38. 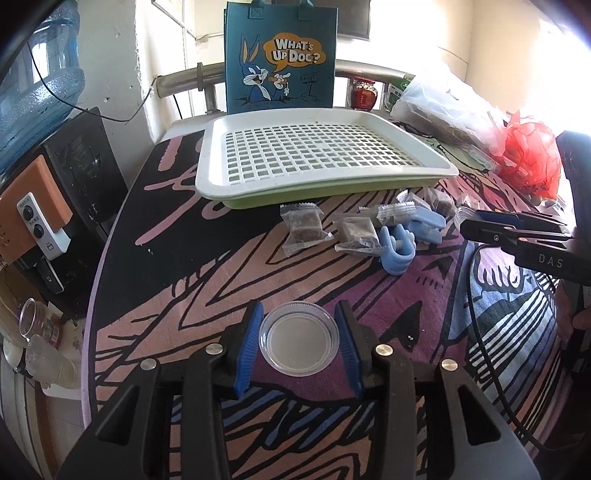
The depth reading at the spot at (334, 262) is 17.2 centimeters.
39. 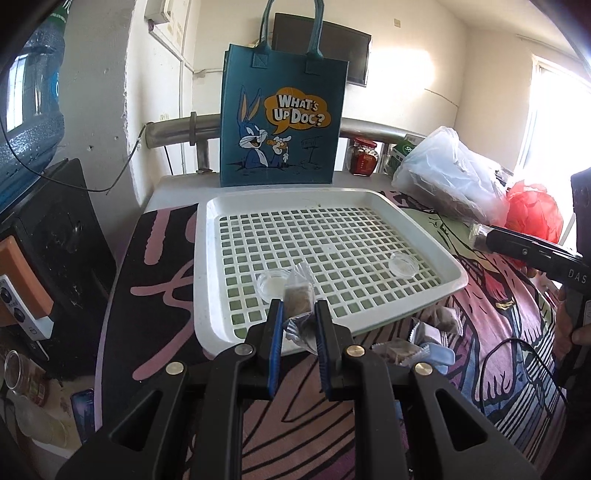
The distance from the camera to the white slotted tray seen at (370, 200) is 40.0 centimeters.
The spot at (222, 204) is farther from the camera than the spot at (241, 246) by 5.1 centimeters.
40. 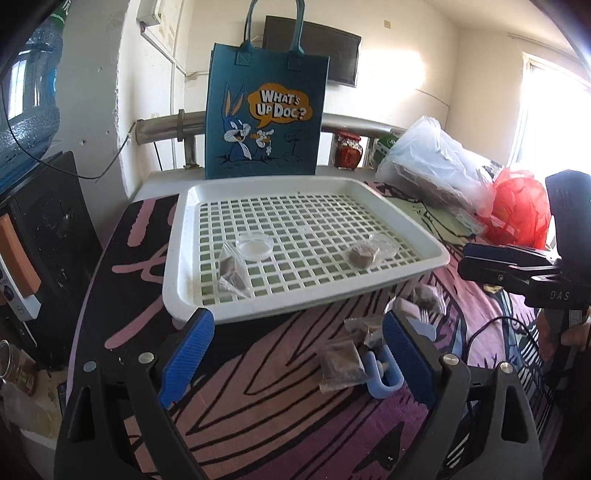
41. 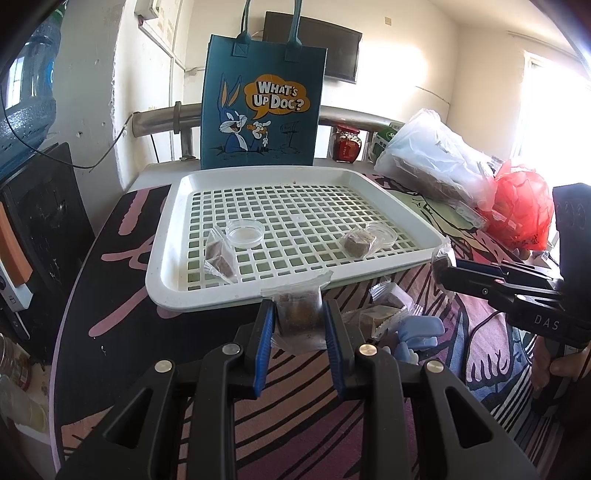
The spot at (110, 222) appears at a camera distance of 23.9 centimeters.
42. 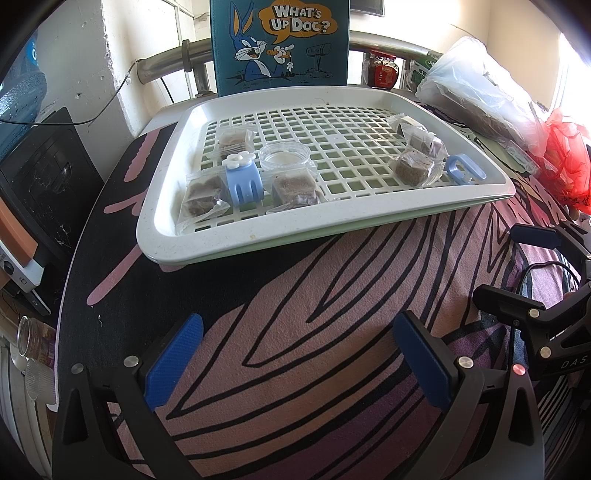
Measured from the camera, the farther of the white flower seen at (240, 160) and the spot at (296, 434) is the white flower seen at (240, 160).
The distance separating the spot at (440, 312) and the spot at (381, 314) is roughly 4.0 centimeters.
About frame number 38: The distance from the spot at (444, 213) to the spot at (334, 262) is 15.3 centimeters.
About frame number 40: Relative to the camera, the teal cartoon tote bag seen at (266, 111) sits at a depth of 41.5 centimeters.
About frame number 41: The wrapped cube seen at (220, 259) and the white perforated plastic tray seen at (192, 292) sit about 3.8 centimeters from each other.
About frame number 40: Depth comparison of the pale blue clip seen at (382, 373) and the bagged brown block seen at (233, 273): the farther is the bagged brown block.
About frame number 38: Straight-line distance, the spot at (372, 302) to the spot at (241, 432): 11.8 centimeters.
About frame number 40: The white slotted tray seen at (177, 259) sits 18.3 centimeters from the camera.
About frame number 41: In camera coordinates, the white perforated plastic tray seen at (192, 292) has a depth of 13.8 centimeters.
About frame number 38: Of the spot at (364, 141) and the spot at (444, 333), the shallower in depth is the spot at (444, 333).
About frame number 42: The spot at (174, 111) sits 33.6 centimeters from the camera.
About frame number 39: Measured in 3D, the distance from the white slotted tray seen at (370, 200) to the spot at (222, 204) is 25.9 centimeters.
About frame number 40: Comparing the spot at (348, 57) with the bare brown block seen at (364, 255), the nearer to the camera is the bare brown block seen at (364, 255).
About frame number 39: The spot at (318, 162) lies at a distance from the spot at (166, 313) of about 42.6 centimeters.
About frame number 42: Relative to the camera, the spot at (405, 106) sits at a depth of 25.8 centimeters.
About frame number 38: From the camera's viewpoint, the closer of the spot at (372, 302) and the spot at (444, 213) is the spot at (372, 302).
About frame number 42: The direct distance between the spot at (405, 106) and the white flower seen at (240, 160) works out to 27.7 centimeters.
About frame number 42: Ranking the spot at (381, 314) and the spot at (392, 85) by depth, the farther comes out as the spot at (392, 85).
